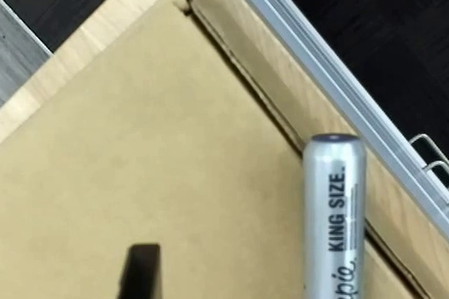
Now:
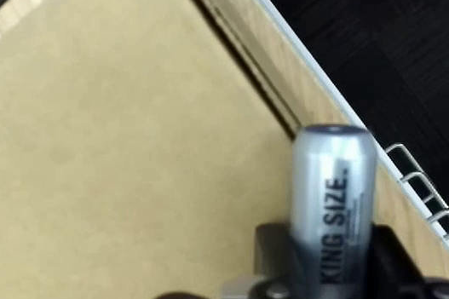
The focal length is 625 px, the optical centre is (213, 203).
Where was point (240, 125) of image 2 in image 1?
[252, 136]
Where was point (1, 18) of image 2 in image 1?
[66, 56]
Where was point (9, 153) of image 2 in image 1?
[81, 162]
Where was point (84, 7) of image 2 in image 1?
[134, 53]
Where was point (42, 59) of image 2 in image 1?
[104, 92]
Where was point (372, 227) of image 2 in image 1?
moved
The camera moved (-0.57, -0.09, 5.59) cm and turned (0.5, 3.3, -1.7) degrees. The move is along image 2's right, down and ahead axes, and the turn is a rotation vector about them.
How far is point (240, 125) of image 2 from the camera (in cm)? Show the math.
In image 1: (252, 136)
Lens distortion: small
Corrected for the turn = (252, 136) rotated by (-0.5, -3.3, 1.7) degrees = (218, 142)
Parallax in x = 218 - 240 = -22 px
Pixels from centre = 218 - 213 = 5 px
Depth = (focal length × move right - pixels from centre × move ahead) / parallax = (625 × (-0.57) - 5 × 5.59) / (-22) = (-356.25 - 27.95) / (-22) = -384.2 / (-22) = 17.5 cm
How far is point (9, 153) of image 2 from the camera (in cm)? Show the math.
In image 1: (81, 162)
Lens distortion: small
Corrected for the turn = (81, 162) rotated by (-0.5, -3.3, 1.7) degrees = (44, 162)
Parallax in x = 44 - 9 = 35 px
Pixels from centre = 44 - 213 = -169 px
Depth = (focal length × move right - pixels from centre × move ahead) / parallax = (625 × (-0.57) - (-169) × 5.59) / 35 = (-356.25 - (-944.71)) / 35 = 588.46 / 35 = 16.8 cm
